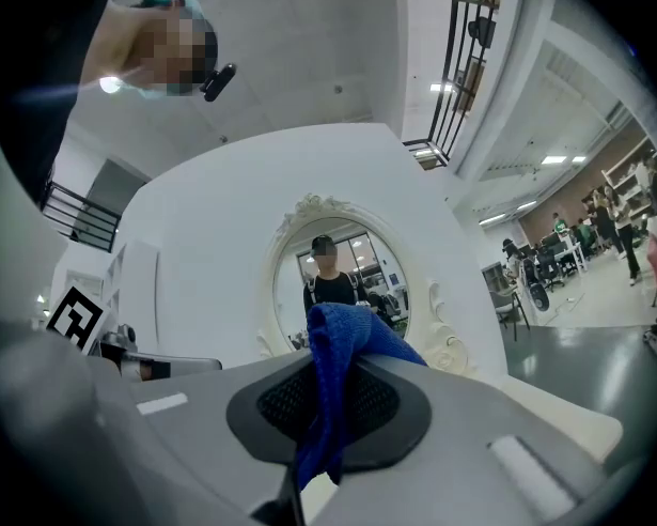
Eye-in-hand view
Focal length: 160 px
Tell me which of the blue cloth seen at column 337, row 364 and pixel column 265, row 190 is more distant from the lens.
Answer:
pixel column 265, row 190
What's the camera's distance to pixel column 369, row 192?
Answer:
60.8 centimeters
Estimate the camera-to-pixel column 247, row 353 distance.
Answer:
55.0 centimeters
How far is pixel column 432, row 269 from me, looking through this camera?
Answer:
46.8 centimeters
